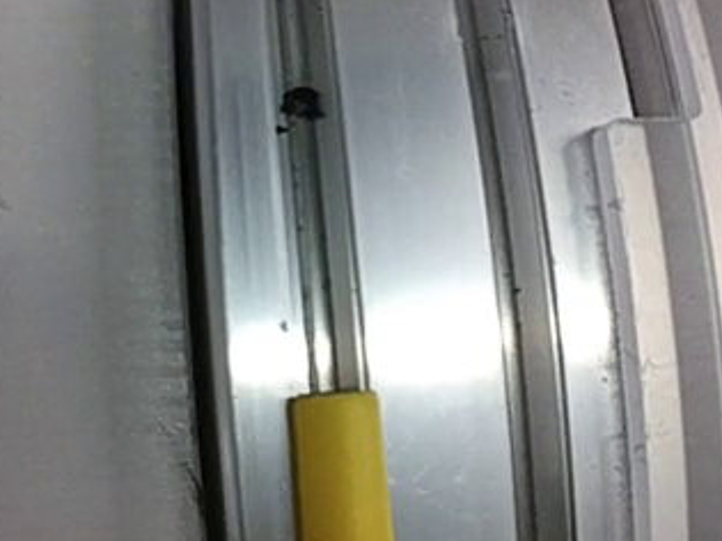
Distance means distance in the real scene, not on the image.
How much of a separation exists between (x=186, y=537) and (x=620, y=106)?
9.3 cm

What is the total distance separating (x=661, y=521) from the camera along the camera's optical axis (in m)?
0.111

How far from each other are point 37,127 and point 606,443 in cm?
9.6

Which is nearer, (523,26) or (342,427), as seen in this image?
(342,427)

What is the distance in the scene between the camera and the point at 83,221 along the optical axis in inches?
4.22

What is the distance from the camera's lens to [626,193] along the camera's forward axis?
11.5cm

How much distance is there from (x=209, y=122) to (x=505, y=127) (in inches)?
1.73

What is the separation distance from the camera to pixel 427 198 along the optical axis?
111 millimetres

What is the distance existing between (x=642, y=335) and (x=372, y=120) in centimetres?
5.2

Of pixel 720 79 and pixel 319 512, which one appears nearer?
pixel 319 512

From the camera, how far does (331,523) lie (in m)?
0.096

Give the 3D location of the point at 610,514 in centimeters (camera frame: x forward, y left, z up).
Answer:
(11.0, -3.8, -3.7)

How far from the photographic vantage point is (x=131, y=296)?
10.8 centimetres

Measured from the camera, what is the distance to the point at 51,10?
0.109 metres

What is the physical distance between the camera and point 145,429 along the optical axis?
0.348 feet

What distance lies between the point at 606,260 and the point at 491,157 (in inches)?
0.92

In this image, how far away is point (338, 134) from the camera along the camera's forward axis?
0.109 m

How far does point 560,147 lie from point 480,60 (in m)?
0.018

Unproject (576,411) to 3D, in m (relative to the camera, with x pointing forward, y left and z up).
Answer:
(0.111, -0.032, -0.021)

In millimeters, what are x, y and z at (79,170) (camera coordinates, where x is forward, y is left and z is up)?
(108, 41, 14)
